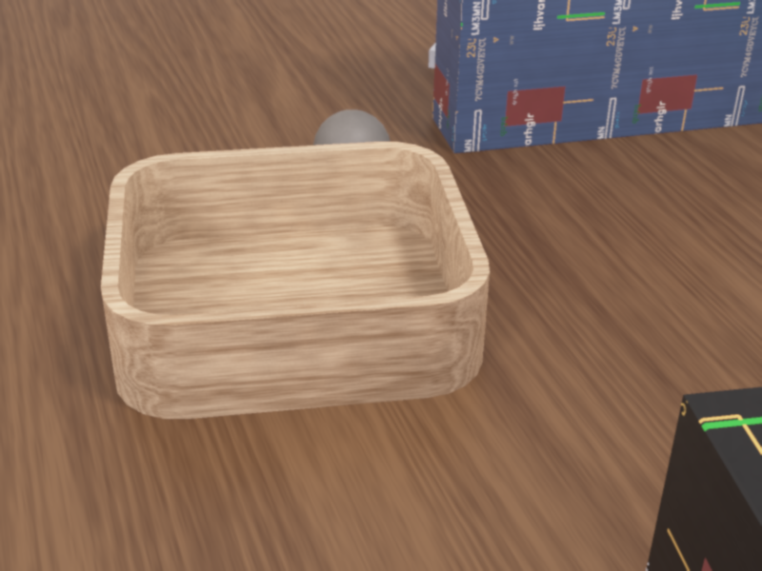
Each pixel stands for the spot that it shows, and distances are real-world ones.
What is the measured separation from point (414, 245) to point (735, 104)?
0.293 meters

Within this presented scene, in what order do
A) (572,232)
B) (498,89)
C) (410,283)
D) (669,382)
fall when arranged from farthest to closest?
(498,89), (572,232), (410,283), (669,382)

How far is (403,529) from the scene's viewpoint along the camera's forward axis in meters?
0.495

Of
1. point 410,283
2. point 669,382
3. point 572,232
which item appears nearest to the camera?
point 669,382

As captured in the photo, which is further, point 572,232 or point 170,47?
point 170,47

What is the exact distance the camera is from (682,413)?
1.036 ft

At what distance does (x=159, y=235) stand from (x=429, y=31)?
393mm

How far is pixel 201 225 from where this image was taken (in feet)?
2.237

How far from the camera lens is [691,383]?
0.581 m

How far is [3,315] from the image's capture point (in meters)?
0.623

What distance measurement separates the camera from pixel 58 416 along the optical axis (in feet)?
1.819

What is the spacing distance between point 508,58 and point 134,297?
0.984ft

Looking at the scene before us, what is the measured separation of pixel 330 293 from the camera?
639 millimetres

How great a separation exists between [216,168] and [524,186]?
8.32 inches

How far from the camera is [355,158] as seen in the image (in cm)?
67.2

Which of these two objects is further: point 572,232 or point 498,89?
point 498,89

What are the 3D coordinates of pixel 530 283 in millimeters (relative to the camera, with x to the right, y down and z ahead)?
(87, -1, 656)

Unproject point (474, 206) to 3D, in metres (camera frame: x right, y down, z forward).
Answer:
(0.061, -0.051, 0.729)

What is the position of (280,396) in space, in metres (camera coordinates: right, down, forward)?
(-0.049, 0.054, 0.555)

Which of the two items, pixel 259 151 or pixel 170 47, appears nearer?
pixel 259 151

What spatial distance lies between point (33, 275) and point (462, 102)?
304 millimetres

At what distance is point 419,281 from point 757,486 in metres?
0.378

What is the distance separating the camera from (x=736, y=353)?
23.75 inches
